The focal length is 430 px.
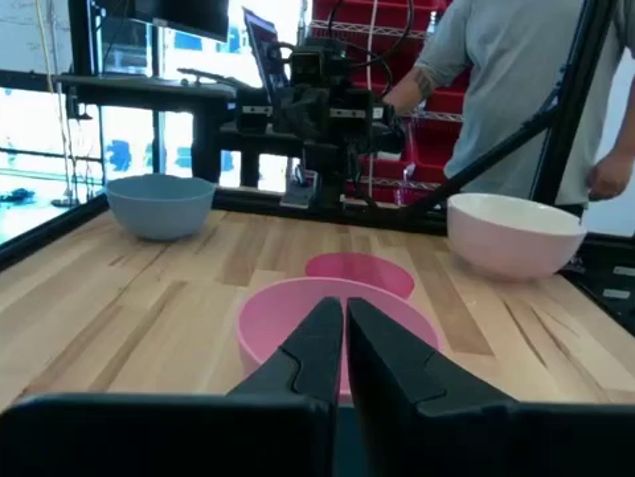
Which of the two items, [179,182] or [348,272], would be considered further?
[179,182]

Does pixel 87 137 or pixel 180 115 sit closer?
pixel 180 115

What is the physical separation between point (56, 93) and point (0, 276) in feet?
9.705

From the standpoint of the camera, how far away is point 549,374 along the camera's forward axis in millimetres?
396

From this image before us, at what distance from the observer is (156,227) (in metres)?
0.569

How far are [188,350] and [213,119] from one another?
0.814 meters

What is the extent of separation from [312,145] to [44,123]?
300.4cm

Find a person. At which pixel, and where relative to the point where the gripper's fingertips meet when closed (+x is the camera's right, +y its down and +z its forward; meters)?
(536, 80), offset (0.434, -0.338, 0.766)

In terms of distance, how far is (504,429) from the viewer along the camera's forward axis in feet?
0.127

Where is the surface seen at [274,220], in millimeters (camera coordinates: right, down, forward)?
(-75, -31, 738)

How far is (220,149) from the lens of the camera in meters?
1.094

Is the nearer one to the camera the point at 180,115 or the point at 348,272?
the point at 348,272

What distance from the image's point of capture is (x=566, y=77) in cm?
70.1

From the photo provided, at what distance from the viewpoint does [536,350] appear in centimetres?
43.5

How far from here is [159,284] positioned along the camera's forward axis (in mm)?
478

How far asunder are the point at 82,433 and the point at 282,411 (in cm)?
1.6

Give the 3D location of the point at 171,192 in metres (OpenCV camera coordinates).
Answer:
(-0.229, -0.071, 0.662)

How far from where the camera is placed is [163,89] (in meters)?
1.041
